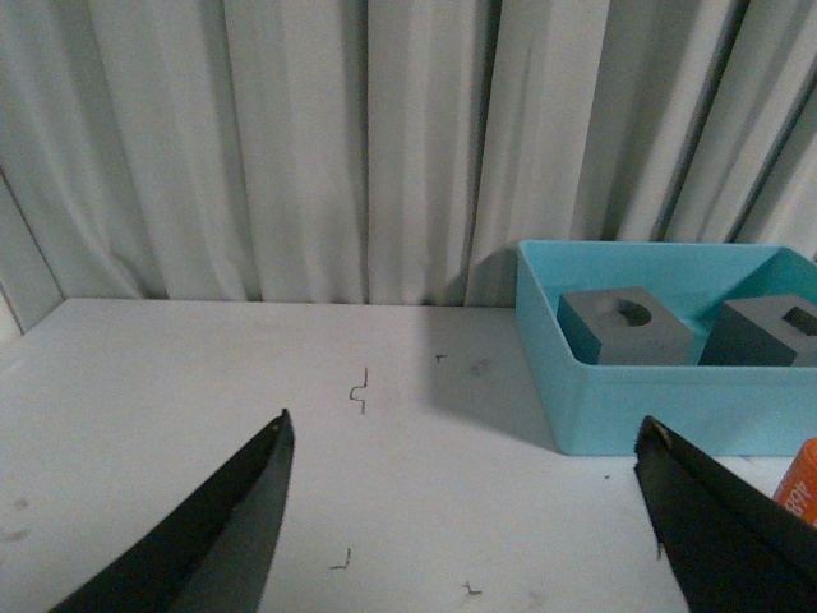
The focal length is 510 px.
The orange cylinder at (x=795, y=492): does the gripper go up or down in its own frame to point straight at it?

down

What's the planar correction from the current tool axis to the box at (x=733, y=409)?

right 251 mm / down 198 mm

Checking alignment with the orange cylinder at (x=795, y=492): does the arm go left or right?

right

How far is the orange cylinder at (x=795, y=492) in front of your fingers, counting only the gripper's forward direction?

~160 mm

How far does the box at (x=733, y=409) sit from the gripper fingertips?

~395 mm

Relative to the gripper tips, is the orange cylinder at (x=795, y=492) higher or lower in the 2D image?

lower

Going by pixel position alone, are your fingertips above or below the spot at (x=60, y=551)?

above

